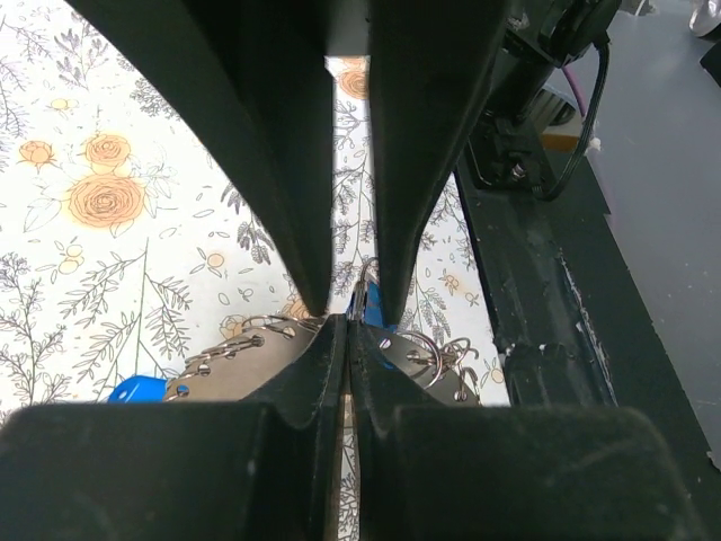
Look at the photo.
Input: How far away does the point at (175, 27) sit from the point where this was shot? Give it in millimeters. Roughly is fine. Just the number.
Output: 68
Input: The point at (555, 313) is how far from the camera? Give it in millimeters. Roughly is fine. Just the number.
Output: 291
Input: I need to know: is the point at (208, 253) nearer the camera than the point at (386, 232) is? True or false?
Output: False.
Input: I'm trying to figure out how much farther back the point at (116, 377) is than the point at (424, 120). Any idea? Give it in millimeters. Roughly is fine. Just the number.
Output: 137
